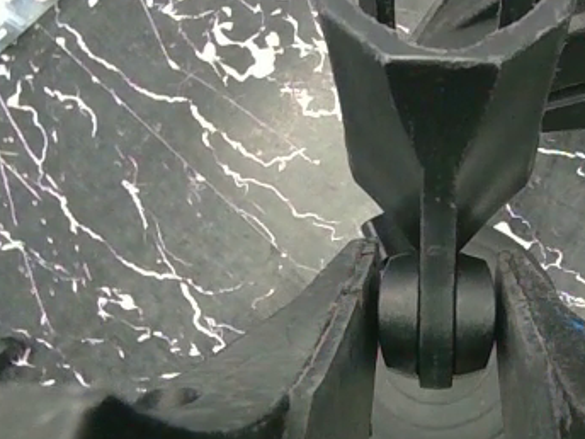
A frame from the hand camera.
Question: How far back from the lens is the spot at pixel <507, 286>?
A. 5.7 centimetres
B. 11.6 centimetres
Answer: B

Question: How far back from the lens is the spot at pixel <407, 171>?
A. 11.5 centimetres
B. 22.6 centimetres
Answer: A

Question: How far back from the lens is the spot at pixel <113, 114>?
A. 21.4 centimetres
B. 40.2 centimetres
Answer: B

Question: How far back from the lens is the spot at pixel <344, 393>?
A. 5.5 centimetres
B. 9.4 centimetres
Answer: B

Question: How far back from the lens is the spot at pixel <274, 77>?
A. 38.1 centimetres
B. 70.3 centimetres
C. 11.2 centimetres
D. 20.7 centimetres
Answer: A

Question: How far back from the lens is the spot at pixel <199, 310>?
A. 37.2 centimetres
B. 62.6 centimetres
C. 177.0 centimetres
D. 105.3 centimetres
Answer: A

